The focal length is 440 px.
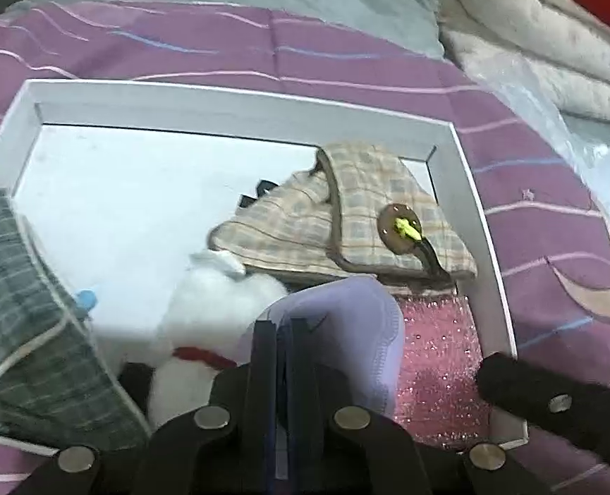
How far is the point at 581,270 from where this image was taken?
0.757 feet

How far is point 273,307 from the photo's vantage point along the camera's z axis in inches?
5.23

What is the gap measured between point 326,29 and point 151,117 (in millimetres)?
191

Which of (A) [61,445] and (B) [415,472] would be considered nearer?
(B) [415,472]

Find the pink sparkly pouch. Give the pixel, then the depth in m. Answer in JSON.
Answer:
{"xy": [436, 372], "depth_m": 0.195}

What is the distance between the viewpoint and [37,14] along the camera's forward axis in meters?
0.261

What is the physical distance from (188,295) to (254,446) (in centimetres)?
10.1

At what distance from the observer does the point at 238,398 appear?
0.295 ft

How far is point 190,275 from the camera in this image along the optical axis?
174mm

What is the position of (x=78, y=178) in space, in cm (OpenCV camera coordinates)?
(-12.8, -3.8, 22.1)

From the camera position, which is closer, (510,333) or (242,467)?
(242,467)

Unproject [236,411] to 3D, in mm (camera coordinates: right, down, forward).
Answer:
(-14, 34, 85)

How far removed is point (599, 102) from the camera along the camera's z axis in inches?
24.60

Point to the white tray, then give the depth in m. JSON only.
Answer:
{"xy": [482, 245], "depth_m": 0.219}

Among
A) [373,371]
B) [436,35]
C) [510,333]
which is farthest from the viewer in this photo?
[436,35]

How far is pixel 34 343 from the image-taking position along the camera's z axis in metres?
0.133

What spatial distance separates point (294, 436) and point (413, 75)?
32.0cm

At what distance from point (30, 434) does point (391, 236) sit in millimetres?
172

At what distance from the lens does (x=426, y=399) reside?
0.613ft
